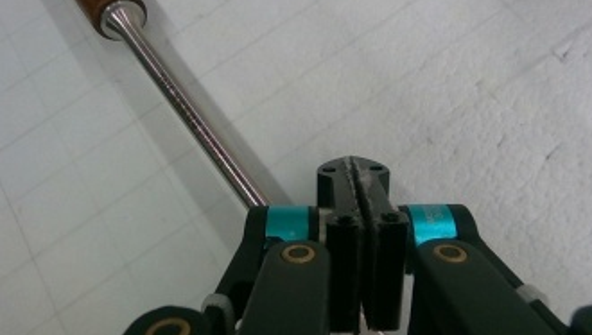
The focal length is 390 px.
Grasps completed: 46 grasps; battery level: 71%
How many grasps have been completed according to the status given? 46 grasps
Does the surface at x=97, y=221 sit beyond the 50 mm mark from the camera? (yes/no) Yes.
What's the depth to the surface at x=155, y=278? Tell me briefly. It's roughly 116 mm from the lens.
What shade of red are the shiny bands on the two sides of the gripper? They are teal, not red.
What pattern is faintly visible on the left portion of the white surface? Faint crossing lines form a grid on the white surface.
distance camera the utensil at x=178, y=97
Tell me briefly. Roughly 127 mm.
Range to the surface at x=99, y=282? Tell me briefly. Roughly 118 mm from the viewpoint.
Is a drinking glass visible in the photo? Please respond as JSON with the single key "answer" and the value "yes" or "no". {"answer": "no"}
